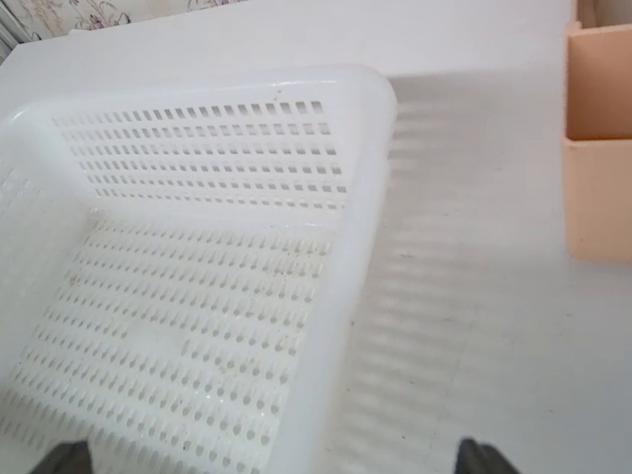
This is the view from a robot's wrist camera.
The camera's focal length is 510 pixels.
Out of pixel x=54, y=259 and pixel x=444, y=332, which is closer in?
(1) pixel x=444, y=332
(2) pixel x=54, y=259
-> 1
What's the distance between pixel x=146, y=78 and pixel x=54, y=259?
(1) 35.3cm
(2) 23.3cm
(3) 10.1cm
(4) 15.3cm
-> 2
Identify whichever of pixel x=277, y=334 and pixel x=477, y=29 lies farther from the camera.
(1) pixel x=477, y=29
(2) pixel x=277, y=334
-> 1
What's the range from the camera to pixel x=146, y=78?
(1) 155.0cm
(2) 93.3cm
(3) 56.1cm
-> 3
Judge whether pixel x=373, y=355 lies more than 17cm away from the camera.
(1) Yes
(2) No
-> 1
